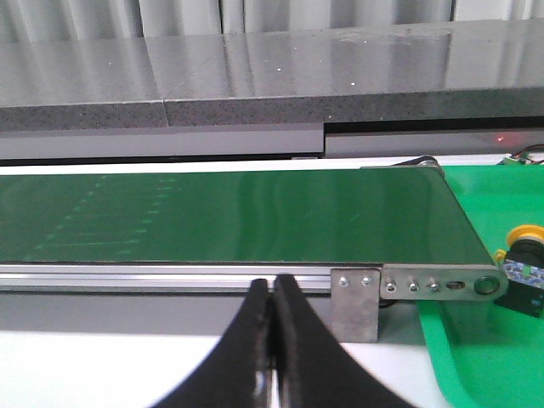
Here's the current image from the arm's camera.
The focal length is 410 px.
Question: What's the range from the camera to the button at <524, 263>?
Answer: About 33.2 centimeters

Question: How far into the scene is the metal bracket at <355, 302>, counting from the camera?
Answer: About 29.6 centimeters

Question: Is the green conveyor belt at <238, 217> at less than 20 centimeters from the camera? Yes or no?
Answer: No

Question: Relative to the camera, is the spot at <417, 171> farther off than the green tray at <501, 357>? Yes or no?
Answer: Yes

Question: Roughly how far is the button at <524, 263> from the green conveyor belt at <238, 217> in the actual scene?
Answer: About 23.2 centimeters

Question: Distance between the spot at <293, 100> and the metal bracket at <355, 302> please
Answer: About 33.4 centimeters

Question: Determine whether the spot at <310, 367> is positioned farther from the camera than the spot at <144, 300>. Yes or no?
Answer: No

Question: How do the spot at <163, 167> and the spot at <82, 228> compare, which is closer to the camera?
Answer: The spot at <82, 228>

